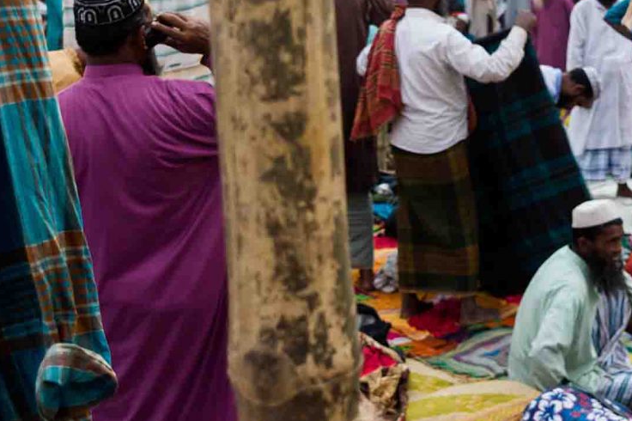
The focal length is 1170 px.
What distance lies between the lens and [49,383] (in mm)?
2161

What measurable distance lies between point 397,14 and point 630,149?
11.7 ft

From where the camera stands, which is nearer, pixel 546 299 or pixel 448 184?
pixel 546 299

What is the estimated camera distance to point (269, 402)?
109cm

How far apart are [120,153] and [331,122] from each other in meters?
1.90

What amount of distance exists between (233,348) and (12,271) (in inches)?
50.0

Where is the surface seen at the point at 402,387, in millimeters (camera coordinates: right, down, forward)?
(330, 675, 4468)

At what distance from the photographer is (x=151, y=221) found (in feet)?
9.70

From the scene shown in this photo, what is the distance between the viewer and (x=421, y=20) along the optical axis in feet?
18.1

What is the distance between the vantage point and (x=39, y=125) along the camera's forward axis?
7.26 feet

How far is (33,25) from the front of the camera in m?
2.22

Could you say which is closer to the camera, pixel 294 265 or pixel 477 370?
pixel 294 265

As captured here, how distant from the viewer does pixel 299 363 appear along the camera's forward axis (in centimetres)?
109

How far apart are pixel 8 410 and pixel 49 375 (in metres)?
0.19

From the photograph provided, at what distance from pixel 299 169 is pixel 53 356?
122 cm

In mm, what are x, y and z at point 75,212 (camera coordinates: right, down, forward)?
(-470, 4, 2313)

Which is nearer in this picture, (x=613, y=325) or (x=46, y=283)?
(x=46, y=283)

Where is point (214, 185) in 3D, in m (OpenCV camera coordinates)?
(-0.26, -0.06, 2.98)

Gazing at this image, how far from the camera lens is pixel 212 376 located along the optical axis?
9.73 ft

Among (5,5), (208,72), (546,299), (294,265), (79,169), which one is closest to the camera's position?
(294,265)

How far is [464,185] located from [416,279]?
57 cm

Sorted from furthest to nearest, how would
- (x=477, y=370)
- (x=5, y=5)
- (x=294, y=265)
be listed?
(x=477, y=370), (x=5, y=5), (x=294, y=265)

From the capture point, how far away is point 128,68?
2979mm
